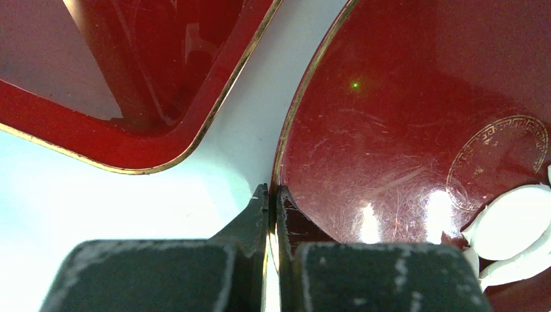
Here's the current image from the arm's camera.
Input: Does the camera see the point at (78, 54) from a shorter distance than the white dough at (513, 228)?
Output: yes
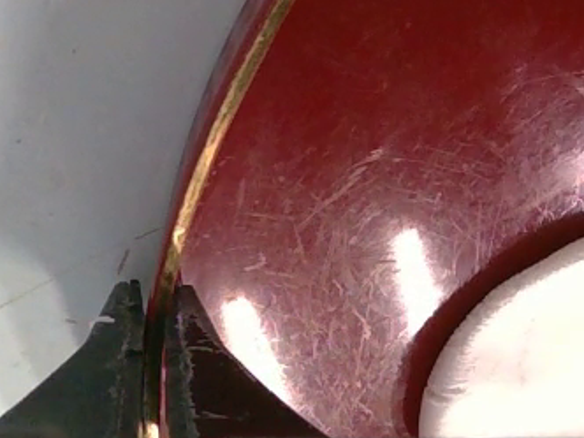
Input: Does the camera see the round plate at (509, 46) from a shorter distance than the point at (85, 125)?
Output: no
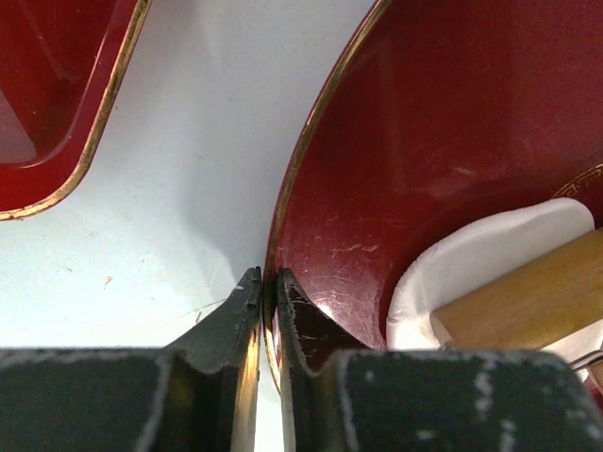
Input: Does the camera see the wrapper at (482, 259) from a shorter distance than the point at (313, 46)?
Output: no
